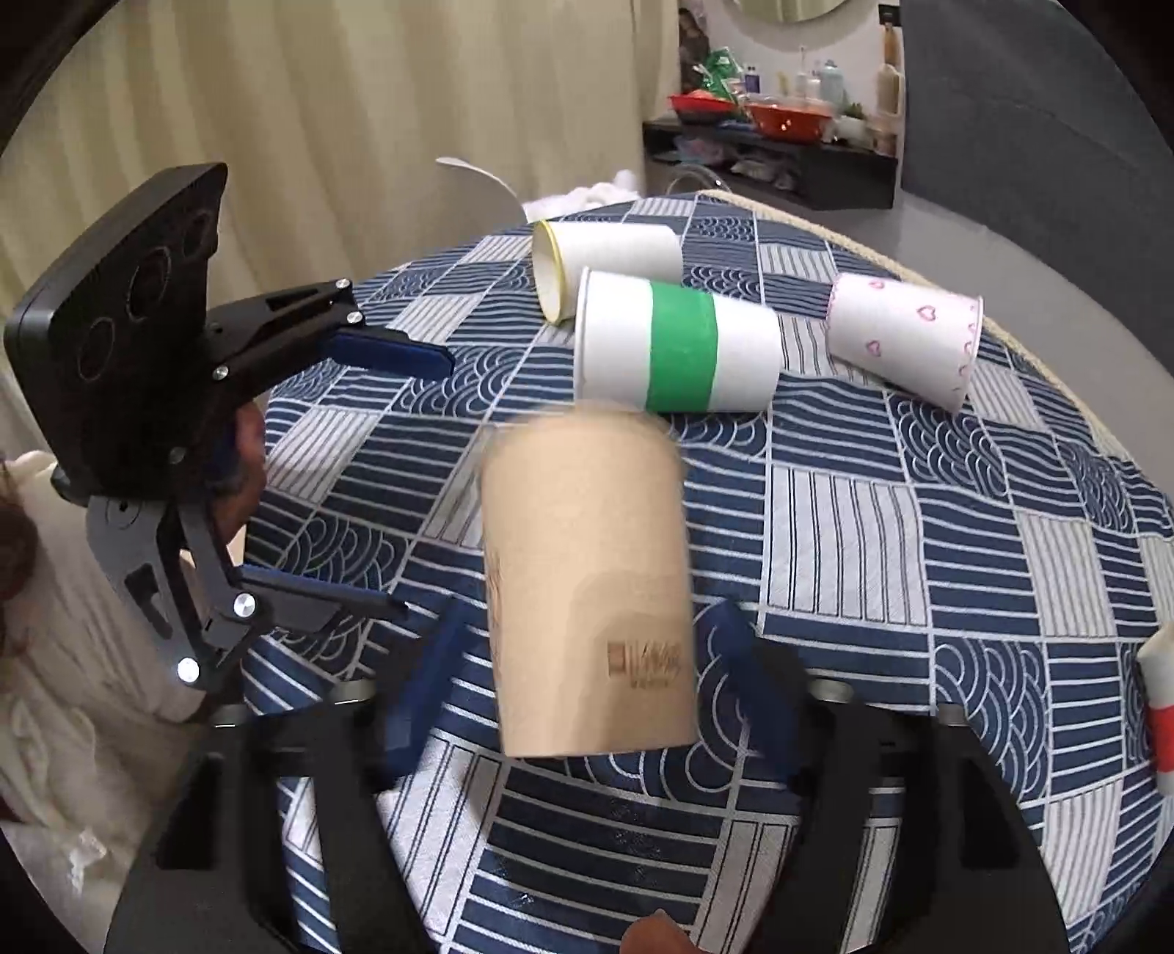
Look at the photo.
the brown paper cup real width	0.048 metres
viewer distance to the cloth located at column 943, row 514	0.160 metres
